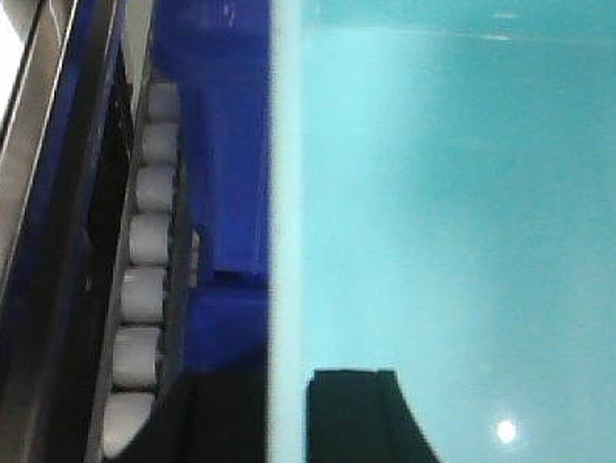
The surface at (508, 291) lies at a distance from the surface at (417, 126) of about 53 mm.
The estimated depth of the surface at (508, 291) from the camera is 213 mm.
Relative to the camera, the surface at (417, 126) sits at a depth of 224 mm.
